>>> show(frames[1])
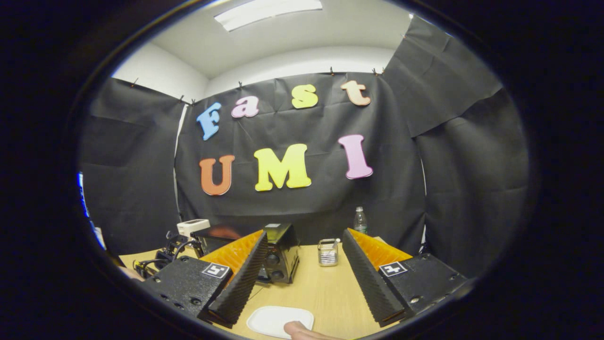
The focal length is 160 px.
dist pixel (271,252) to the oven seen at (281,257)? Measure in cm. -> As the crow flies, pixel (271,252) to the oven seen at (281,257) is 3 cm.
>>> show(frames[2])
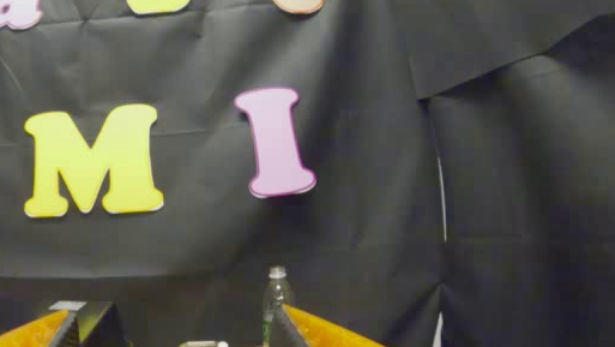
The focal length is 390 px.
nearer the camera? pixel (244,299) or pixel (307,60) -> Between pixel (244,299) and pixel (307,60), the lens is nearest to pixel (244,299).
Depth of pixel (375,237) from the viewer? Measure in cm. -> Pixel (375,237) is at a depth of 99 cm.
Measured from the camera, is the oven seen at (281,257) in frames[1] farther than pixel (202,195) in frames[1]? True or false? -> false
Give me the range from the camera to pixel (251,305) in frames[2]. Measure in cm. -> The range from the camera to pixel (251,305) in frames[2] is 89 cm.
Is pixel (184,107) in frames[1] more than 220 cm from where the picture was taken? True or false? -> false
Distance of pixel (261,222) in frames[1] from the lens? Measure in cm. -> The camera sees pixel (261,222) in frames[1] at a depth of 88 cm.
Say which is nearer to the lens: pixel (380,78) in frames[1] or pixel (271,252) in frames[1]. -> Measured from the camera, the closer of pixel (380,78) in frames[1] and pixel (271,252) in frames[1] is pixel (271,252) in frames[1].
